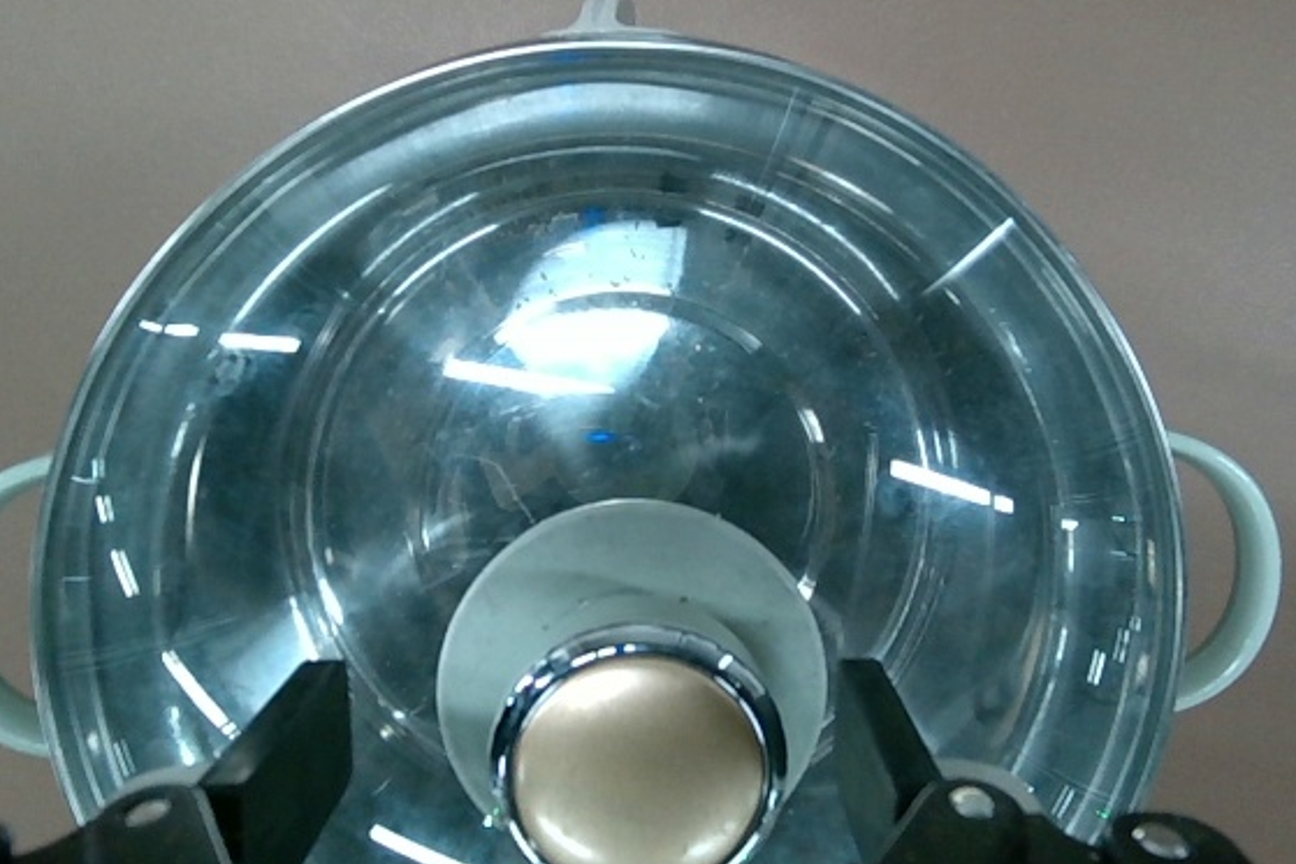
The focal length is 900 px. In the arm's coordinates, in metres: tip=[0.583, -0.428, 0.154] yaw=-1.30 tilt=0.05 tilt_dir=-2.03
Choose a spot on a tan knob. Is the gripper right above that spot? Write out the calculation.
Tan knob: pixel (638, 758)
Spot straight below the gripper: (593, 685)
Error right in the picture ≈ 0.008 m
Error up in the picture ≈ 0.004 m
Picture right, in the arm's axes = (cos(yaw), sin(yaw)) = (cos(-1.30), sin(-1.30)) = (0.267, -0.964)
Picture up, in the arm's axes = (-sin(yaw), cos(yaw)) = (0.964, 0.267)
Move = error right * picture right + error up * picture up = 0.008 * (0.267, -0.964) + 0.004 * (0.964, 0.267) = (0.006, -0.007) m
Target = tip + move = (0.583, -0.428) + (0.006, -0.007) = (0.589, -0.435) m
Distance to move = sqrt(0.006^2 + (-0.007)^2) = 0.009 m
Lined up (within 0.02 m)? 0.009 < 0.02, so yes
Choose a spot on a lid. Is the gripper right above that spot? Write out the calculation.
Lid: pixel (557, 276)
Spot straight below the gripper: (593, 685)
Error right in the picture ≈ -0.008 m
Error up in the picture ≈ 0.072 m
Picture right, in the arm's axes = (cos(yaw), sin(yaw)) = (cos(-1.30), sin(-1.30)) = (0.267, -0.964)
Picture up, in the arm's axes = (-sin(yaw), cos(yaw)) = (0.964, 0.267)
Move = error right * picture right + error up * picture up = -0.008 * (0.267, -0.964) + 0.072 * (0.964, 0.267) = (0.067, 0.027) m
Target = tip + move = (0.583, -0.428) + (0.067, 0.027) = (0.650, -0.401) m
Distance to move = sqrt(0.067^2 + 0.027^2) = 0.072 m
Lined up (within 0.02 m)? 0.072 >= 0.02, so no
